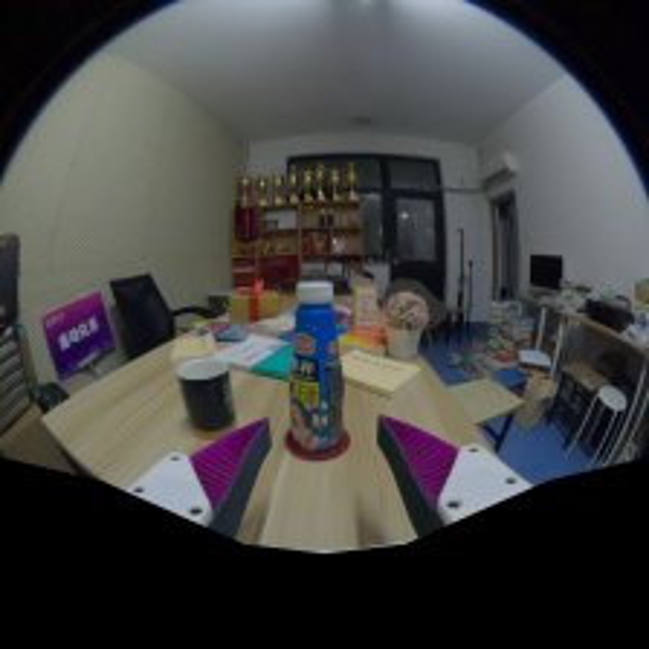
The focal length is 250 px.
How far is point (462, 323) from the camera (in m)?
3.191
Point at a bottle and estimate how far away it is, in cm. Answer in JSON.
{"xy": [317, 369], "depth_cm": 27.9}
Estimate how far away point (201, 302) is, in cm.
268.0
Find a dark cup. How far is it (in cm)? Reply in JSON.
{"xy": [207, 389], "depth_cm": 30.4}
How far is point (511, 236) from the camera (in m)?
2.775
